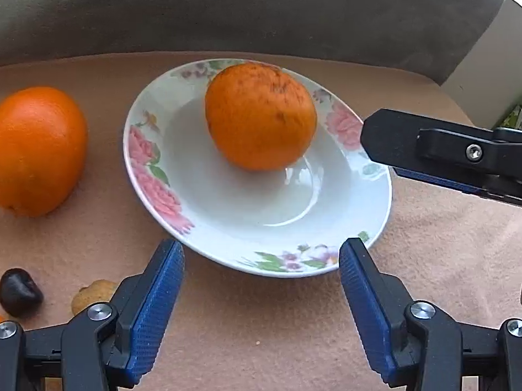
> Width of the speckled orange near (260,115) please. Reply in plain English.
The true width of the speckled orange near (260,115) is 7.4cm.
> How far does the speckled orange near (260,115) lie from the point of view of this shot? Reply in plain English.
From the viewpoint of this photo, the speckled orange near (260,115) is 20.0cm away.
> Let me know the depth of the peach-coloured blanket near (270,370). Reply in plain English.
In this image, the depth of the peach-coloured blanket near (270,370) is roughly 14.9cm.
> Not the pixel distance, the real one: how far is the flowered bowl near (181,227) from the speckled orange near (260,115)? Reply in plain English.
In the real scene, the flowered bowl near (181,227) and the speckled orange near (260,115) are separated by 8.1cm, point to point.
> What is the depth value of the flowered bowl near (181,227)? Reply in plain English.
From the look of it, the flowered bowl near (181,227) is 16.0cm from the camera.
